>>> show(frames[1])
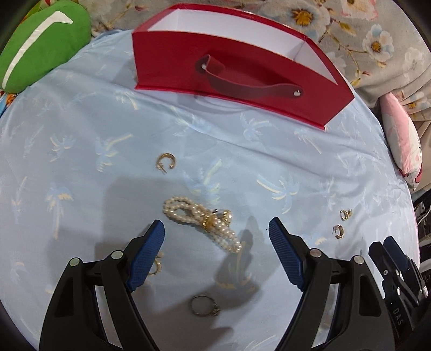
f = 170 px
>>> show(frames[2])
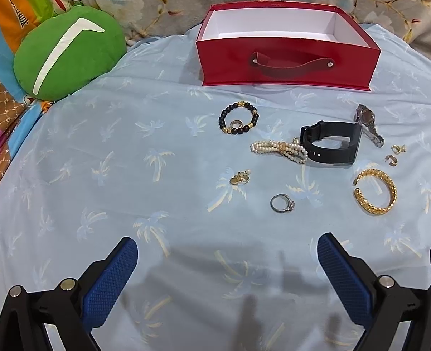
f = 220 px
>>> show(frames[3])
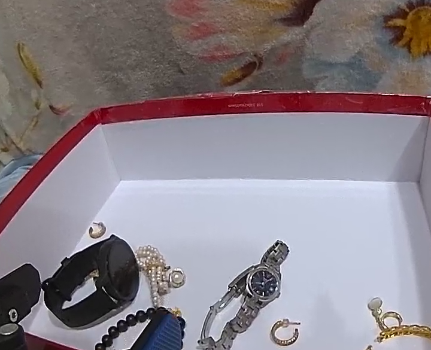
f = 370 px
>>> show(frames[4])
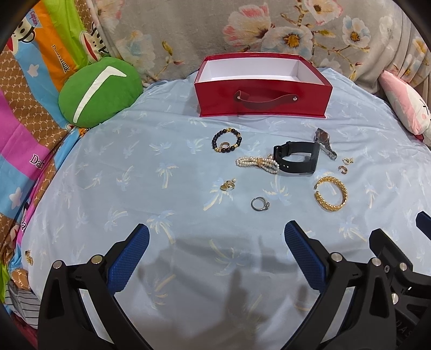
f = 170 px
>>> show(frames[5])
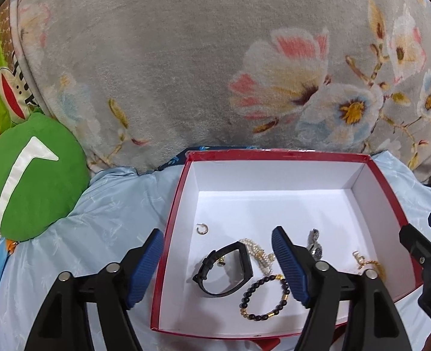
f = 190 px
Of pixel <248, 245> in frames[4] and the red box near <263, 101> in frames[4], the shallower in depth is pixel <248, 245> in frames[4].
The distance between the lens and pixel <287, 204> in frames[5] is 300mm.
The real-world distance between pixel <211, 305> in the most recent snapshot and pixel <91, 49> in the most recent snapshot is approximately 438mm.
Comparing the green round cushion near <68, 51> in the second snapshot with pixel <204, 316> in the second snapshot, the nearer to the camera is pixel <204, 316> in the second snapshot.
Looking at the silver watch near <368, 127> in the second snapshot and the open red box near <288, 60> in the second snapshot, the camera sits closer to the silver watch.
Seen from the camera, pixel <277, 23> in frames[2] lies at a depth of 447mm.
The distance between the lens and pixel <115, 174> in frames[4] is 289mm.
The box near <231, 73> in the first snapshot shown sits 178mm from the camera.
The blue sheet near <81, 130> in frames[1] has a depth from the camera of 146mm.
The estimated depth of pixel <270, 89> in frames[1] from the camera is 173mm.
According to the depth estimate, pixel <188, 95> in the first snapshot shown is 204mm from the camera.
